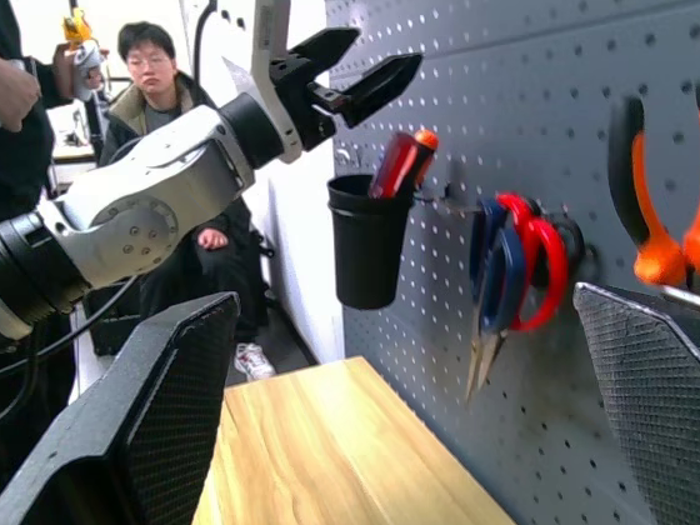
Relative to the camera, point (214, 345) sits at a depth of 0.089 metres.
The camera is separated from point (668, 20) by 0.242 metres.
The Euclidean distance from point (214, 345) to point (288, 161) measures 0.275 metres.
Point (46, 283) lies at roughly 0.282 metres from the camera.
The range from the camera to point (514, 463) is 0.447 metres.
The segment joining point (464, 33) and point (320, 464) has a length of 0.437 metres.
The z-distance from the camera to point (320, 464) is 0.518 metres.
